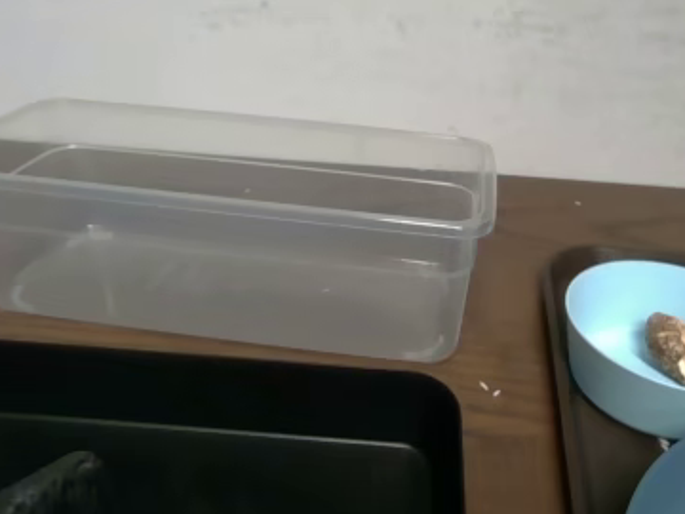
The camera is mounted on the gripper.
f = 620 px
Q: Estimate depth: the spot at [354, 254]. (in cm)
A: About 32.4 cm from the camera.
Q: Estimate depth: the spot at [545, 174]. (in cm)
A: About 60.4 cm from the camera.
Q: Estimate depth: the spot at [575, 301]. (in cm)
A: About 36.4 cm from the camera.
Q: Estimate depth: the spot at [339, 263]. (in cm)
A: About 32.9 cm from the camera.
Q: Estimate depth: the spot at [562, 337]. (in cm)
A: About 37.8 cm from the camera.
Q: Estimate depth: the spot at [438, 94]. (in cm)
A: About 57.7 cm from the camera.
